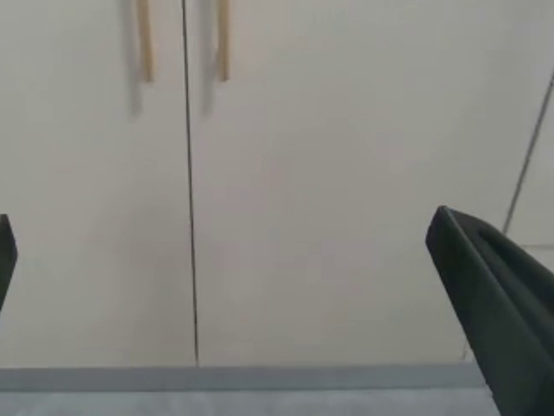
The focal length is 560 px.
(1) From the camera, how far is the double doors at 185,144?
1) 118.8 cm
2) 63.2 cm
Solution: 2)
(2) For this image, determine the depth of the point at 178,41.
1) 16.0 cm
2) 30.4 cm
3) 8.4 cm
4) 57.6 cm
Solution: 4)
(3) Looking at this photo, what's the depth of the point at 91,16?
1) 55.2 cm
2) 171.6 cm
3) 97.3 cm
Solution: 1)
